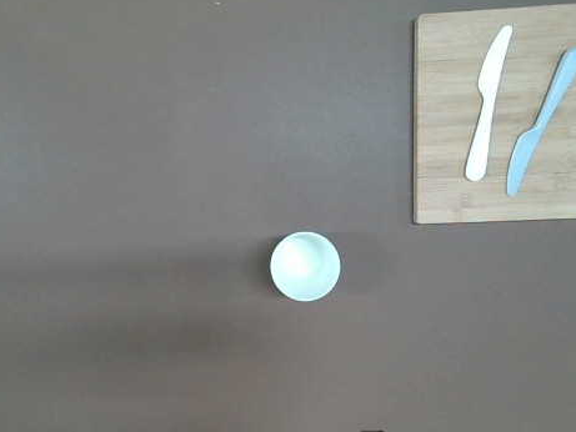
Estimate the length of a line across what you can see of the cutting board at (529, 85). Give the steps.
Physical size ≈ 24.0 cm
Opposite edges: (526, 8), (535, 219)
Apparent size = √((535 - 526)² + (219 - 8)²) = 211 px
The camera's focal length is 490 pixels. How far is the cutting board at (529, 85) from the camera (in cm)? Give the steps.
Depth = focal length × physical size / apparent size = 490 × 24.0 / 211 = 55.7 cm
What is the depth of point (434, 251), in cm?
60.1
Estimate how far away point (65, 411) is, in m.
0.663
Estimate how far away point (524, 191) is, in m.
0.574
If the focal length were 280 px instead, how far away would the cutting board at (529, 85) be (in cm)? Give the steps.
Depth = focal length × physical size / apparent size = 280 × 24.0 / 211 = 31.8 cm
